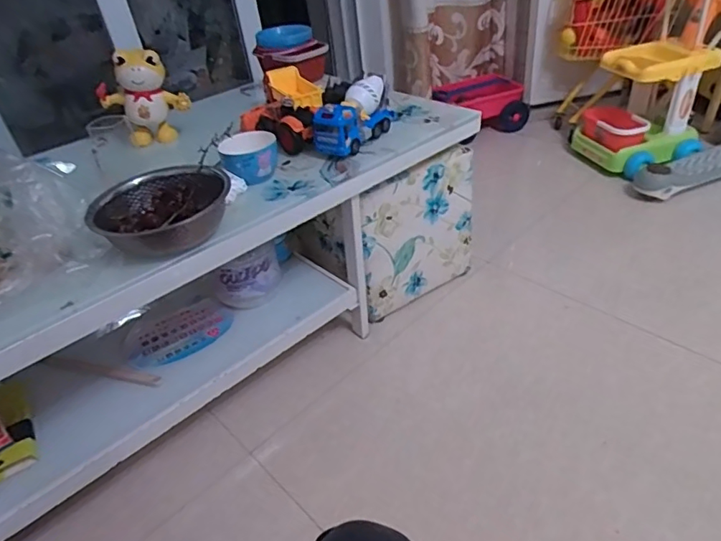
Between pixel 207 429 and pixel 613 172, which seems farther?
pixel 613 172

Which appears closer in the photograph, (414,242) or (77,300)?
(77,300)

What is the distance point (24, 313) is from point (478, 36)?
199.8 centimetres

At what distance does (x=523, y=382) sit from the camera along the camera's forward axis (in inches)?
42.44

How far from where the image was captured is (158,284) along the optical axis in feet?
2.515

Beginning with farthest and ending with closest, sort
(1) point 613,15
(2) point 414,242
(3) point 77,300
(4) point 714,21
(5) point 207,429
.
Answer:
1. (1) point 613,15
2. (4) point 714,21
3. (2) point 414,242
4. (5) point 207,429
5. (3) point 77,300

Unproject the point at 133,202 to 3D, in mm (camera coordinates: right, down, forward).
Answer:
(-374, -112, 844)

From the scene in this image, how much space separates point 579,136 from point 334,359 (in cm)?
122.7

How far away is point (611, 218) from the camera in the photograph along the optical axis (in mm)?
1582

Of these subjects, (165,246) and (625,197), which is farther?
(625,197)

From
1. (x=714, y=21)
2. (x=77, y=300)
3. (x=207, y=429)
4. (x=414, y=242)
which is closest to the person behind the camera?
(x=77, y=300)

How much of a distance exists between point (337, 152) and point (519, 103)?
134.7cm

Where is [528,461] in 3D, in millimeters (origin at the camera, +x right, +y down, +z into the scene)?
(305, 347, 932)

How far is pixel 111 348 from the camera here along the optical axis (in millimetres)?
1011

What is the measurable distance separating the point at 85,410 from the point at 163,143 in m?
0.625

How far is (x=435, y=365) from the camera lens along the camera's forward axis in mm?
1150

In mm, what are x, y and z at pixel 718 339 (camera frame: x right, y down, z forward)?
(790, 153, 1131)

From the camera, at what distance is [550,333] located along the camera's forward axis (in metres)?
1.189

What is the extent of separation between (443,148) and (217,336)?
634mm

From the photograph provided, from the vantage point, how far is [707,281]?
1.303 m

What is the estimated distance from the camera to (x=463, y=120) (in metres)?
1.115

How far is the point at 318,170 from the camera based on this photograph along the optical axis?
1004mm

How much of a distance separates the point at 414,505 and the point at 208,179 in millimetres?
650
